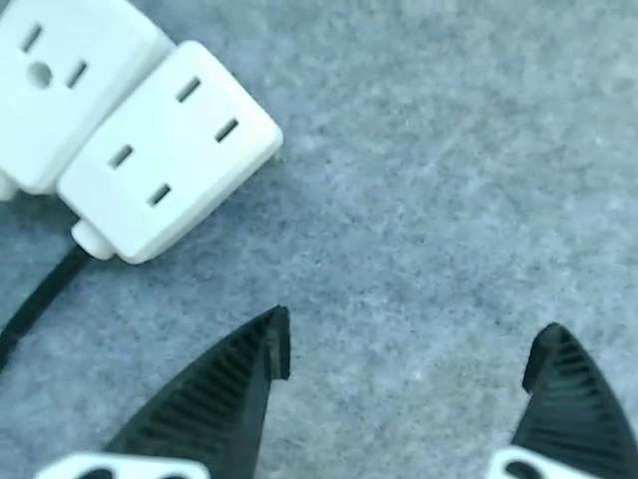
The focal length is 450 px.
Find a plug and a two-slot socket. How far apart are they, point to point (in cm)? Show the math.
Plug: at (189, 135), depth ≈ 10.0 cm
Two-slot socket: at (184, 94), depth ≈ 10.0 cm
Gap across the image ≈ 0.9 cm
Depth gap = 10.0 − 10.0 = 0.0 cm
Distance = √(gap across the image² + depth gap²) = √(0.9² + 0.0²) = 0.9 cm
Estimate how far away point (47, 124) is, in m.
0.099
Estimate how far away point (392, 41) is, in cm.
11.5
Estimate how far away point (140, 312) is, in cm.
12.2
